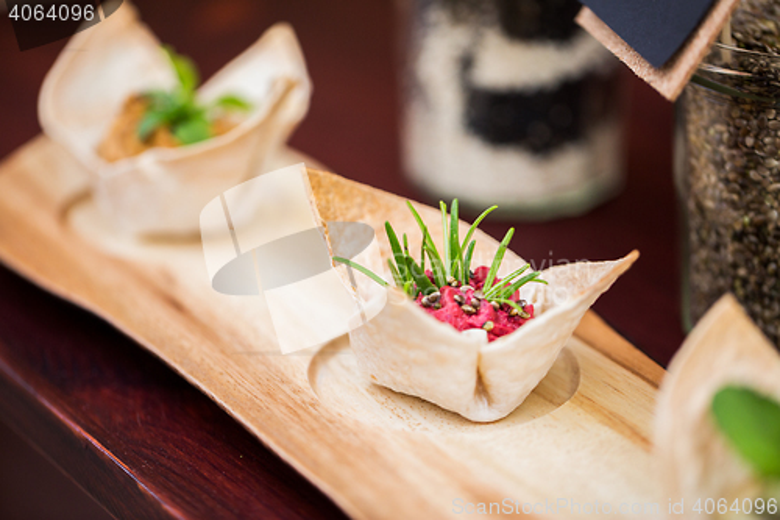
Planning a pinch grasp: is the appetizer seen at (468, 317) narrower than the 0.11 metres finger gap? Yes.
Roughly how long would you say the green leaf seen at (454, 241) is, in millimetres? Around 21 millimetres, longest side.
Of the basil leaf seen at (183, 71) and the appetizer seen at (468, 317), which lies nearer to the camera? Going with the appetizer.
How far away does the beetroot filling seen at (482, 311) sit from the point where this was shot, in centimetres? Roughly 25.9 centimetres.
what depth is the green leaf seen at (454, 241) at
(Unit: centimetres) Roughly 27.0 centimetres from the viewpoint.
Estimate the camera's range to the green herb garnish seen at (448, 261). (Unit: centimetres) Roughly 27.2 centimetres from the viewpoint.
